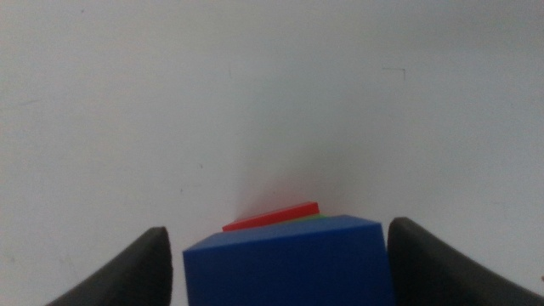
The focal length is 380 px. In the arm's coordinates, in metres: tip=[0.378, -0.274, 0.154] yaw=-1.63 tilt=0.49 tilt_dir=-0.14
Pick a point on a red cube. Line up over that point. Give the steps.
Red cube: pixel (272, 216)
Spot straight below the gripper: (284, 253)
Gap right in the picture ≈ 0.000 m
Gap up in the picture ≈ 0.007 m
Picture right, in the arm's axes = (cos(yaw), sin(yaw)) = (cos(-1.63), sin(-1.63)) = (-0.059, -0.998)
Picture up, in the arm's axes = (-sin(yaw), cos(yaw)) = (0.998, -0.059)
Move = gap right × picture right + gap up × picture up = 0.000 × (-0.059, -0.998) + 0.007 × (0.998, -0.059) = (0.007, 0.000) m
Goal = tip + move = (0.378, -0.274) + (0.007, 0.000) = (0.385, -0.274) m
Length of the move = √(0.007² + 0.000²) = 0.007 m
Lined up before moving (within 0.02 m)? 0.007 < 0.02, so yes
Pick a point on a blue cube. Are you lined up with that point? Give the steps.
Blue cube: pixel (285, 263)
Spot straight below the gripper: (284, 253)
Gap right in the picture ≈ -0.002 m
Gap up in the picture ≈ 0.001 m
Picture right, in the arm's axes = (cos(yaw), sin(yaw)) = (cos(-1.63), sin(-1.63)) = (-0.059, -0.998)
Picture up, in the arm's axes = (-sin(yaw), cos(yaw)) = (0.998, -0.059)
Move = gap right × picture right + gap up × picture up = -0.002 × (-0.059, -0.998) + 0.001 × (0.998, -0.059) = (0.001, 0.002) m
Goal = tip + move = (0.378, -0.274) + (0.001, 0.002) = (0.379, -0.272) m
Length of the move = √(0.001² + 0.002²) = 0.002 m
Lined up (within 0.02 m)? 0.002 < 0.02, so yes
